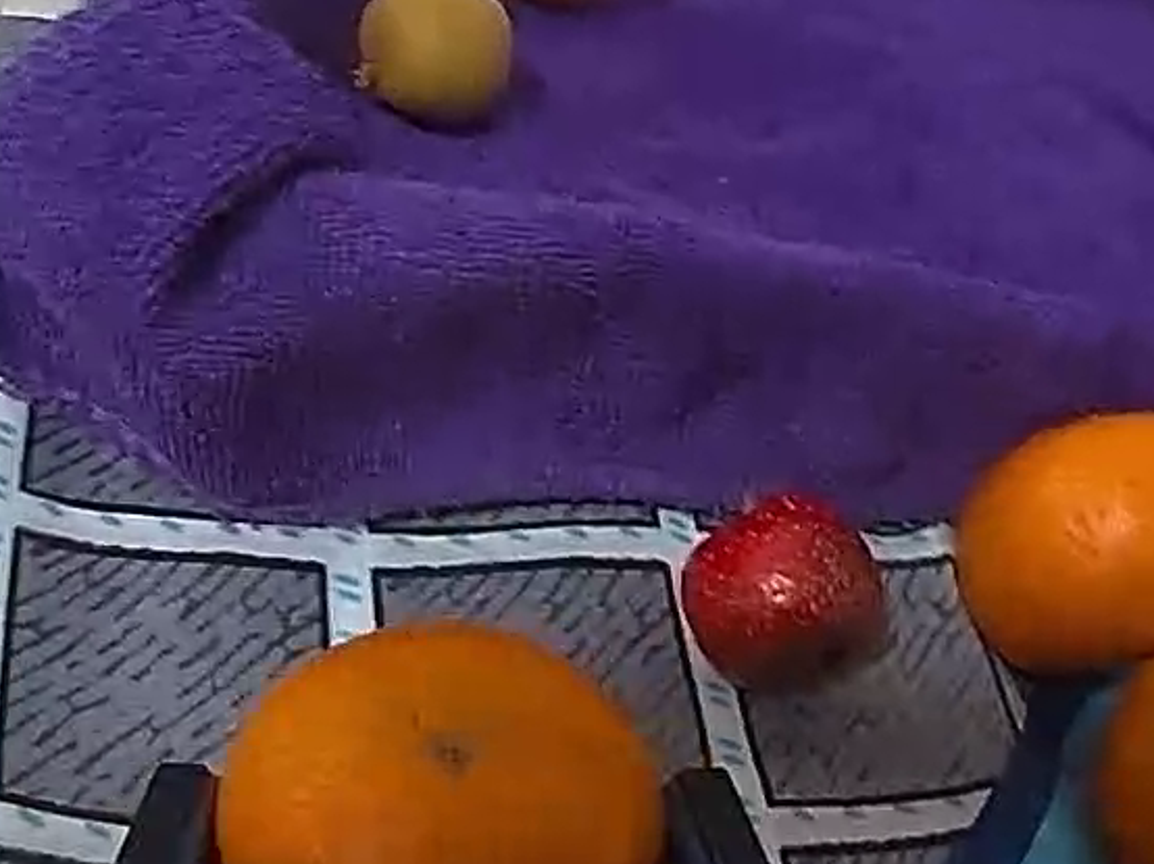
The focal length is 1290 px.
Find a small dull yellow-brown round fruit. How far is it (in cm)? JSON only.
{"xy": [432, 40], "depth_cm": 19.2}
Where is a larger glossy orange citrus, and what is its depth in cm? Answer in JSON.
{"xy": [432, 800], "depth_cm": 9.9}
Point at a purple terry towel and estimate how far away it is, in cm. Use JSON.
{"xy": [882, 180], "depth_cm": 21.6}
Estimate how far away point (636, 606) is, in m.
0.152
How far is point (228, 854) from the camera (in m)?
0.104
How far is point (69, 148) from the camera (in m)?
0.123
